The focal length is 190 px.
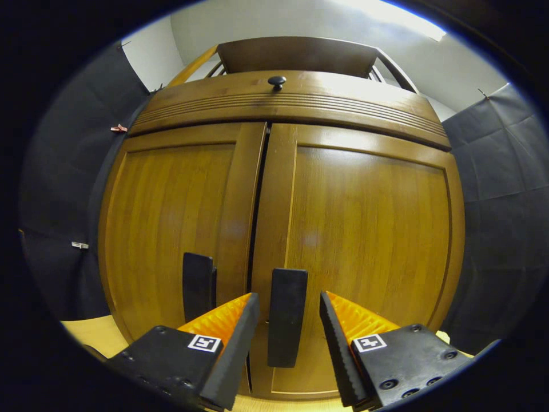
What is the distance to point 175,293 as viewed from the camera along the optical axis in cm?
17.0

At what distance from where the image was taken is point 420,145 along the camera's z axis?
17.4cm

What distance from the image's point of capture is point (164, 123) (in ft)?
0.736

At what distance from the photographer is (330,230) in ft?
0.556

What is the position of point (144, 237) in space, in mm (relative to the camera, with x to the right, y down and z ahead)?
(-167, 43, 188)

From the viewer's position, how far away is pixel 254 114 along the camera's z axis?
20.6 cm

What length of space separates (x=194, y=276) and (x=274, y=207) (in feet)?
0.350

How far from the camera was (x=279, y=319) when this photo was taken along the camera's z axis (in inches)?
4.98

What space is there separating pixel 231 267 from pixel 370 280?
14.3 centimetres

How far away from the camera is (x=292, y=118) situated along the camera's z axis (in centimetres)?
20.3

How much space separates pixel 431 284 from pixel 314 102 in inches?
12.01

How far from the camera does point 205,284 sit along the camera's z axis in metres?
0.139

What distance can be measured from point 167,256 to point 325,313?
17.9 cm

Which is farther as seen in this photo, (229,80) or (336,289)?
(229,80)

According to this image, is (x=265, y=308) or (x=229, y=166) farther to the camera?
(x=229, y=166)

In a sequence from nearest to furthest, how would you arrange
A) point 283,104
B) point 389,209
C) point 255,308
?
point 255,308 → point 389,209 → point 283,104

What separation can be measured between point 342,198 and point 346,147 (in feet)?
0.226

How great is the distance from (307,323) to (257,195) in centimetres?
16.2

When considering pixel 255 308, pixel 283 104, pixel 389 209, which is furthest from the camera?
pixel 283 104

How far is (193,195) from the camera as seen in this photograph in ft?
0.631

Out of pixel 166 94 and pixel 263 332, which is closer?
pixel 263 332

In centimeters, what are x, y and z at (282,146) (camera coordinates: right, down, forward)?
(0.8, -7.4, 19.2)

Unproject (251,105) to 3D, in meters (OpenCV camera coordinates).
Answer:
(-0.034, -0.154, 0.212)
